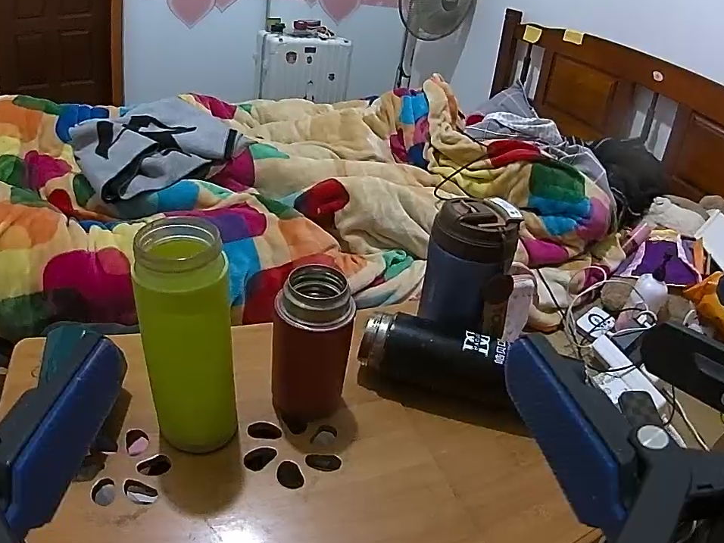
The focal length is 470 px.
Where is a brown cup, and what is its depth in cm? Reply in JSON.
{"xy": [316, 309], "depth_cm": 31.5}
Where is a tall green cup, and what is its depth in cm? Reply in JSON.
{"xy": [182, 275], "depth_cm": 25.7}
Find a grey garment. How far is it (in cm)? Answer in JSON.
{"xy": [164, 141], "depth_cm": 87.2}
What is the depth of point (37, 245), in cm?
55.6
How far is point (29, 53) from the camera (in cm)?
229.3
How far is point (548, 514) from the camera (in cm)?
27.6
